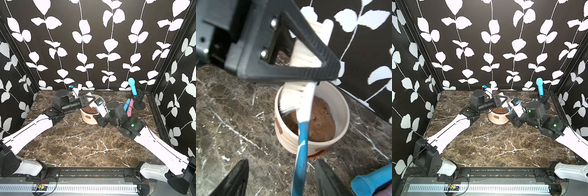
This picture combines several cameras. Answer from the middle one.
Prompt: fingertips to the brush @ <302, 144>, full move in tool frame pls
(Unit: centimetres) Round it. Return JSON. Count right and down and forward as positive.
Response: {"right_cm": 2, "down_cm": -1, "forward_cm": 1}

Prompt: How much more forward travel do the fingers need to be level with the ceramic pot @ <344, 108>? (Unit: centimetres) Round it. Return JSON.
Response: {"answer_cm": 21}

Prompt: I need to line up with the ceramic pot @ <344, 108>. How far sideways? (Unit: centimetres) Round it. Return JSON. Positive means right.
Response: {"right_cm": 18}

